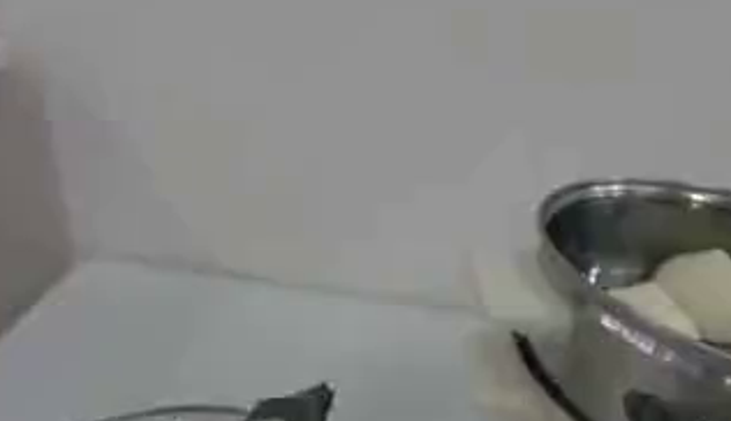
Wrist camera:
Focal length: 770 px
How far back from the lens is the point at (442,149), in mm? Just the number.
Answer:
725
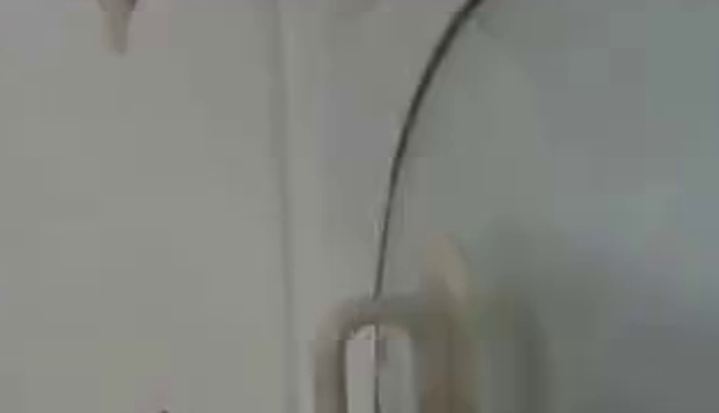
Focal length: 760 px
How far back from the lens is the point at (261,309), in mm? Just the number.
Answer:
578
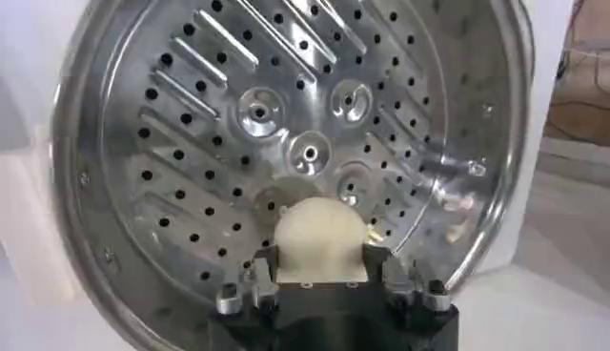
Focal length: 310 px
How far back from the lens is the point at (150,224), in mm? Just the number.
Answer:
209
